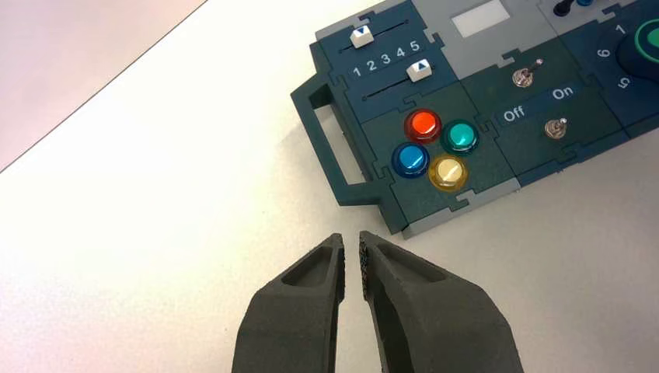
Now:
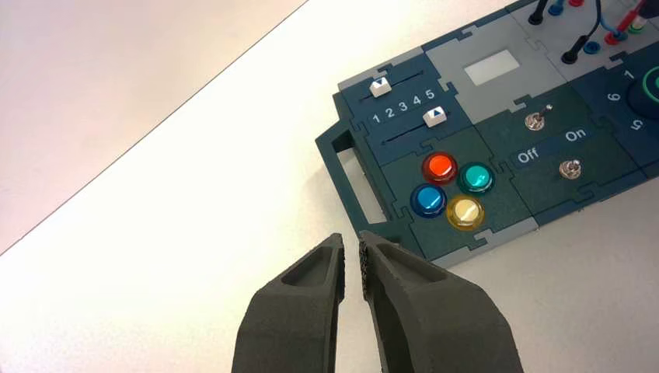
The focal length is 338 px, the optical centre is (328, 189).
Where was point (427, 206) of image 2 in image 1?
[409, 166]
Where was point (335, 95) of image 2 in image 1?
[312, 45]
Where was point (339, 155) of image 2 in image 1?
[316, 112]
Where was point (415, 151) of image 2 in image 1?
[397, 107]
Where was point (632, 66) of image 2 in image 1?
[624, 20]
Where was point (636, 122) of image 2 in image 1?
[623, 80]
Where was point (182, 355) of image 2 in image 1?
[152, 322]
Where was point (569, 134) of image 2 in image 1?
[556, 91]
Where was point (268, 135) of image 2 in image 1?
[239, 90]
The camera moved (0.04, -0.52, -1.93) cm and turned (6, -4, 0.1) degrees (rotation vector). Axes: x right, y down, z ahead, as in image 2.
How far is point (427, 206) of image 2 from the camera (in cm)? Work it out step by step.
Match in image 1: (409, 166)
Lens distortion: small
Corrected for the turn = (409, 166) rotated by (-6, 4, -0.1) degrees = (434, 201)
Parallax in x = 434 - 427 = 7 px, too small to triangulate
Depth: about 30.0 cm
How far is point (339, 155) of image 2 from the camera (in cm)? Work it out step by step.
Match in image 1: (316, 112)
Lens distortion: small
Corrected for the turn = (316, 112) rotated by (-6, 4, -0.1) degrees = (340, 149)
Parallax in y = 149 - 155 = -6 px, too small to triangulate
Depth: about 37.4 cm
